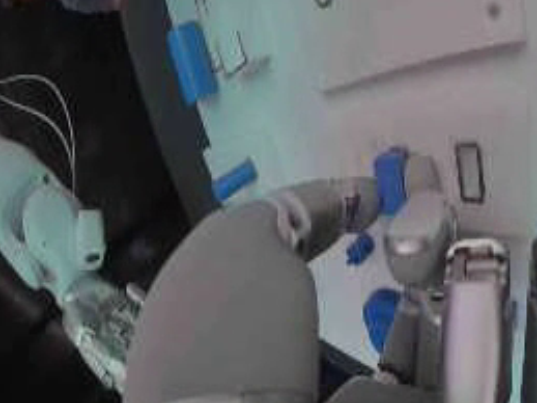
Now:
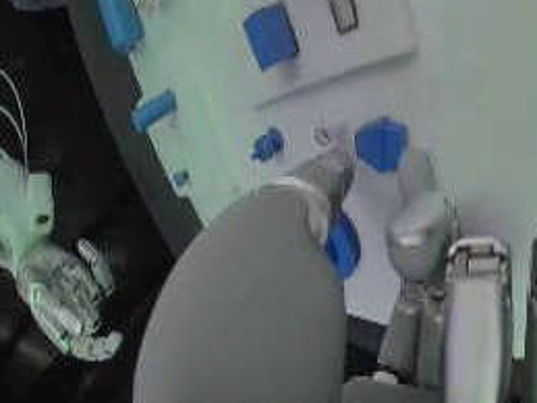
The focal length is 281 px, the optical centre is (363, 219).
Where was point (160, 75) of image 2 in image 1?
[238, 141]
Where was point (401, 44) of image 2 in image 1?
[519, 229]
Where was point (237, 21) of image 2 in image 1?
[344, 137]
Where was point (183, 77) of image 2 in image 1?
[266, 155]
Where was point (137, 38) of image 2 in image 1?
[210, 93]
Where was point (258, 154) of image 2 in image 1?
[352, 261]
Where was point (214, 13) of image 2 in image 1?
[315, 115]
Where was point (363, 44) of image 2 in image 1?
[485, 218]
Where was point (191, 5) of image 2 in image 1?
[286, 94]
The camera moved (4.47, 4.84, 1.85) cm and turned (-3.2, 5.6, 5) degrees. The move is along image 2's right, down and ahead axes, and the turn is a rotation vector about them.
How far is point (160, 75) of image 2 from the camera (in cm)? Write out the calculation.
In image 1: (238, 141)
Lens distortion: too large to triangulate
Depth ≈ 22.2 cm
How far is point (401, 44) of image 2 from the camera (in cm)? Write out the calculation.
In image 1: (519, 229)
Lens distortion: too large to triangulate
Depth ≈ 10.6 cm
